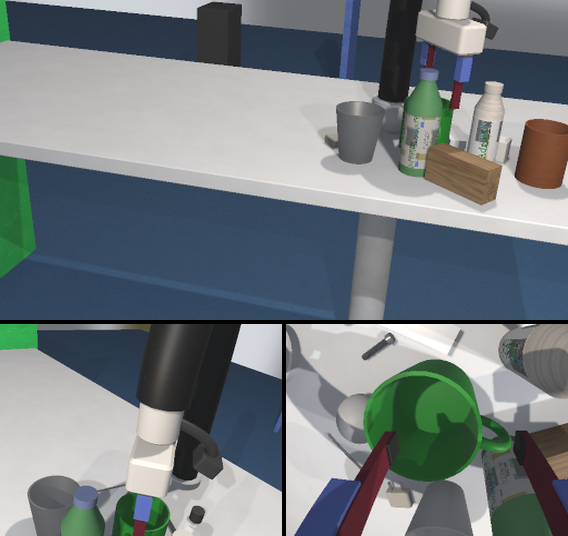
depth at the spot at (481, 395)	21 centimetres.
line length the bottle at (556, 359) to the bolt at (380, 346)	18 centimetres.
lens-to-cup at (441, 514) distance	20 centimetres.
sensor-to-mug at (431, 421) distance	23 centimetres.
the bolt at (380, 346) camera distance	20 centimetres.
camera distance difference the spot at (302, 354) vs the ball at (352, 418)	4 centimetres.
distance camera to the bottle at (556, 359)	8 centimetres.
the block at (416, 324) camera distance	18 centimetres.
